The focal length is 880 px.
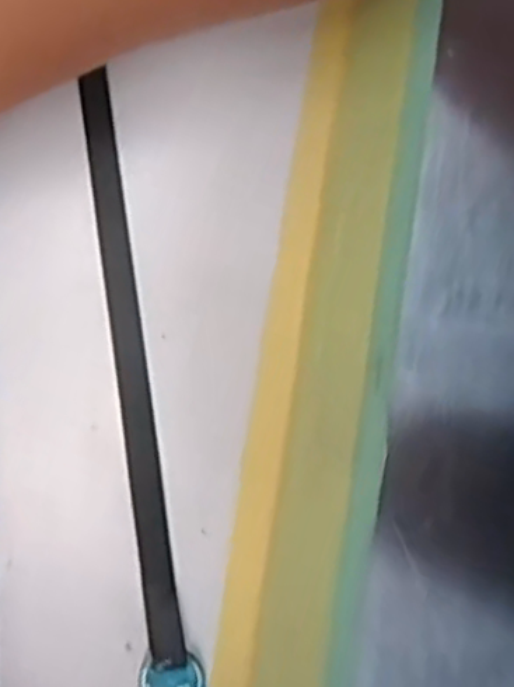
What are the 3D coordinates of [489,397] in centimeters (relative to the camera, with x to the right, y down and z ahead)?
(9.1, 2.0, 37.5)

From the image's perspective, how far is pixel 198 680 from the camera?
0.33 m

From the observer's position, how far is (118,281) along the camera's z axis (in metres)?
0.35

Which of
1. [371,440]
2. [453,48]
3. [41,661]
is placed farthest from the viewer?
[453,48]

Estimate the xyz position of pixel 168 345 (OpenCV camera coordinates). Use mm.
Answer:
(-36, 0, 350)

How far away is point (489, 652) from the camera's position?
1.151 feet

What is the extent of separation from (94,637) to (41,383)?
95mm

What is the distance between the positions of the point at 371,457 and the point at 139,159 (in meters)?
0.15

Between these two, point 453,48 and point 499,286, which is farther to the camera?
point 453,48

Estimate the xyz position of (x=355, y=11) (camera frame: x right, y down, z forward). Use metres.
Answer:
(0.040, -0.135, 0.356)

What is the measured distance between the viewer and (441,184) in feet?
1.21

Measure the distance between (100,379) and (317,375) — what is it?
8.8 centimetres

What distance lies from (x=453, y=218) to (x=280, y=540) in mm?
146

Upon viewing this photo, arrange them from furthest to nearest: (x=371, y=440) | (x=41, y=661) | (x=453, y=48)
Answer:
1. (x=453, y=48)
2. (x=371, y=440)
3. (x=41, y=661)

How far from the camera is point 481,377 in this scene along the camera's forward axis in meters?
0.38

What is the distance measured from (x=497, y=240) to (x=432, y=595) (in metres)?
0.14

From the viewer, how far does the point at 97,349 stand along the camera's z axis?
343 millimetres

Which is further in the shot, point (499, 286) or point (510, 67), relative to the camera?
point (510, 67)

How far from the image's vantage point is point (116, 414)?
1.120ft

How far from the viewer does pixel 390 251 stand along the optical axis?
0.36 m

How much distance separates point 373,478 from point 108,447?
0.10 metres

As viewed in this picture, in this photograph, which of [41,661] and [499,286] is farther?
[499,286]

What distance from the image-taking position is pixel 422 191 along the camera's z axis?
0.37 m
